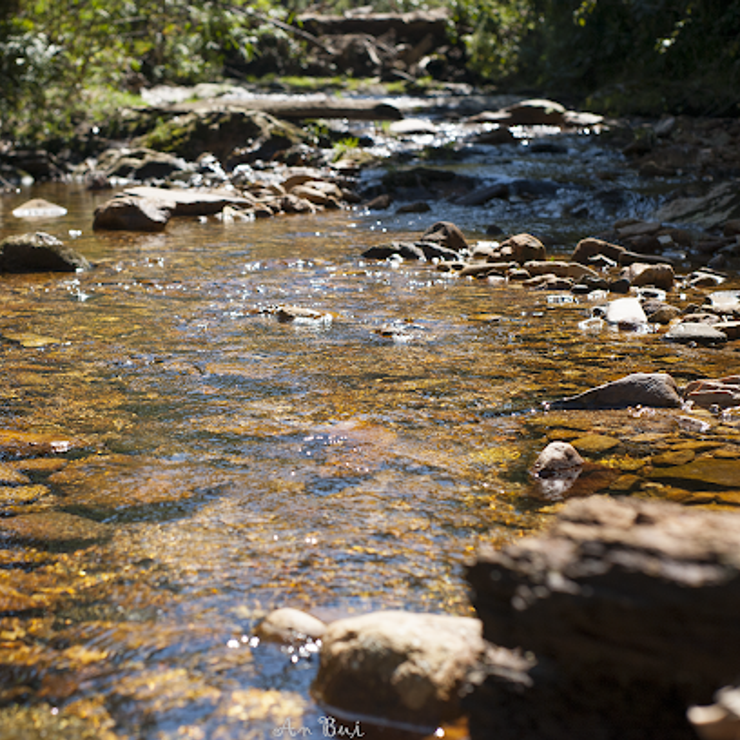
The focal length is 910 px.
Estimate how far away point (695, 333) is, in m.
5.020
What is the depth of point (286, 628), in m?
2.260
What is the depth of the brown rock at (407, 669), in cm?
198.4
